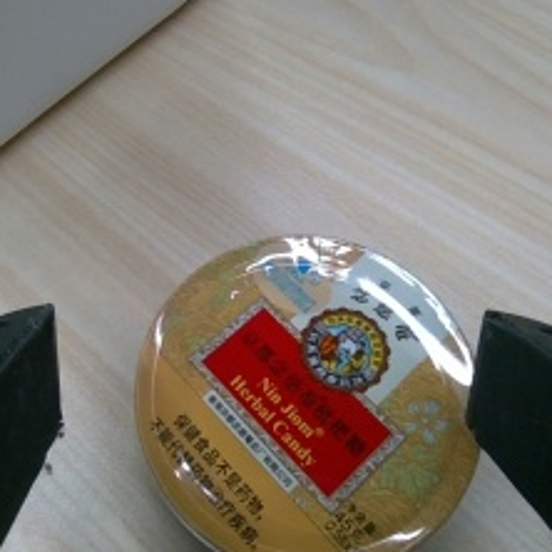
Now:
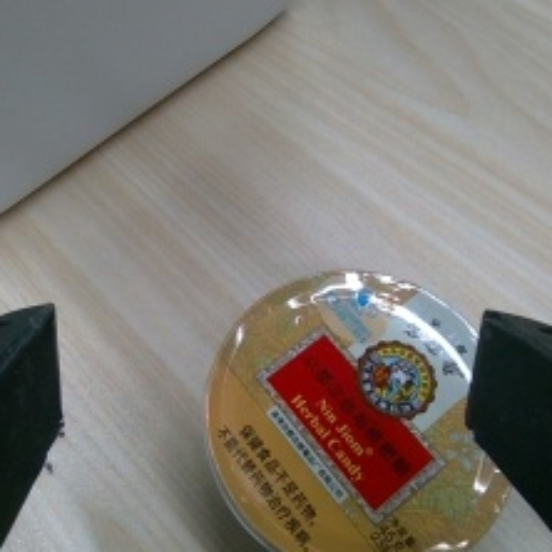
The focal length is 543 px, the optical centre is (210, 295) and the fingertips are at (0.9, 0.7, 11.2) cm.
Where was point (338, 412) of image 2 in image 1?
[282, 390]
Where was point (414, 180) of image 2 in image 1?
[359, 141]
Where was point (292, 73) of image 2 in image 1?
[224, 42]
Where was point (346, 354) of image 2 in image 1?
[289, 326]
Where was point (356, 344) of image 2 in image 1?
[299, 315]
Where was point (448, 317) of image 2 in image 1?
[399, 278]
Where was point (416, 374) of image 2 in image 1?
[366, 342]
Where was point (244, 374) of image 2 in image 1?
[177, 358]
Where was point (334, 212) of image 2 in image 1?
[277, 182]
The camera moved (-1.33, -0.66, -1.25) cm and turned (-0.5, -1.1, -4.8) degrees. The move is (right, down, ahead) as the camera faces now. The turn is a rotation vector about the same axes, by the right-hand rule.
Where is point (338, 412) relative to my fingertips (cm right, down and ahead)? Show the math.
Same point in image 1: (282, 390)
Lens distortion: small
With the camera's turn undone = (282, 390) rotated by (0.5, 1.1, 4.8) degrees = (284, 391)
Shift in x = 284 - 338 = -54 px
Pixels from centre = 284 - 210 = 74 px
Depth = (focal length * move right - pixels from centre * move ahead) / shift = (543 * (-1.33) - 74 * (-1.25)) / (-54) = (-722.19 - (-92.5)) / (-54) = -629.69 / (-54) = 11.7 cm
Right of the camera = (x - centre x) * depth / focal length = (338 - 210) * 11.7 / 543 = 2.8 cm
Down from the camera = (y - centre y) * depth / focal length = (412 - 295) * 11.7 / 543 = 2.5 cm
Offset = (right, down, depth) - fingertips = (2.8, 2.5, 11.7) - (0.9, 0.7, 11.2) = (1.9, 1.8, 0.5) cm
Between the fingers? no
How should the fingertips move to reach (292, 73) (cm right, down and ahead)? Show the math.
Same point in image 1: (224, 42)
Lens distortion: small
With the camera's turn undone = (224, 42) rotated by (0.5, 1.1, 4.8) degrees = (256, 38)
Shift in x = 256 - 292 = -36 px
Pixels from centre = 256 - 210 = 46 px
Depth = (focal length * move right - pixels from centre * move ahead) / shift = (543 * (-1.33) - 46 * (-1.25)) / (-36) = (-722.19 - (-57.5)) / (-36) = -664.69 / (-36) = 18.5 cm
Right of the camera = (x - centre x) * depth / focal length = (292 - 210) * 18.5 / 543 = 2.8 cm
Down from the camera = (y - centre y) * depth / focal length = (73 - 295) * 18.5 / 543 = -7.6 cm
Offset = (right, down, depth) - fingertips = (2.8, -7.6, 18.5) - (0.9, 0.7, 11.2) = (1.9, -8.3, 7.3) cm
Between the fingers? no
